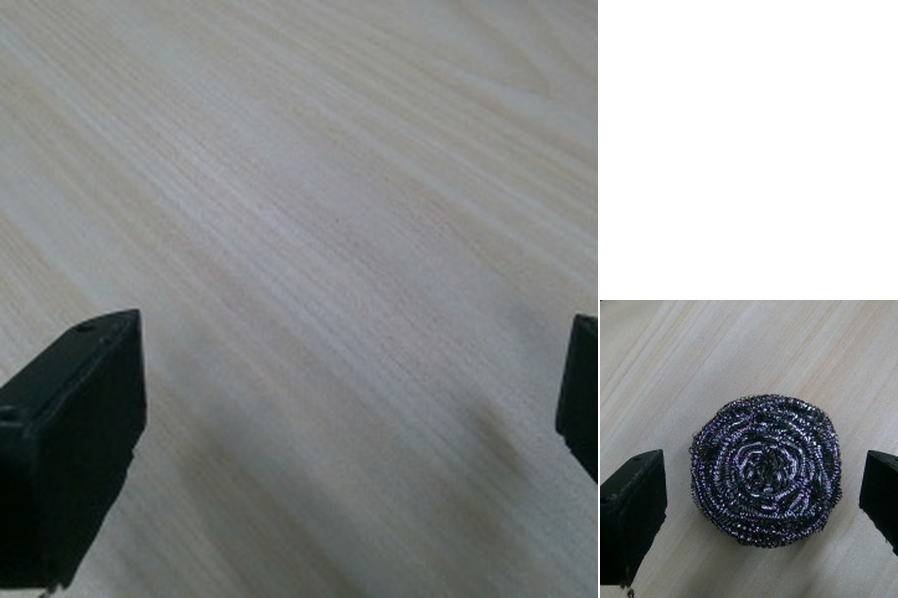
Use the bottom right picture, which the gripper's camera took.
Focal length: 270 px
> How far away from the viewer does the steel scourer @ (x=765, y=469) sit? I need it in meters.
Approximately 0.092 m.
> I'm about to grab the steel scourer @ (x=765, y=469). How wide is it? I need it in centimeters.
Approximately 5.4 cm.
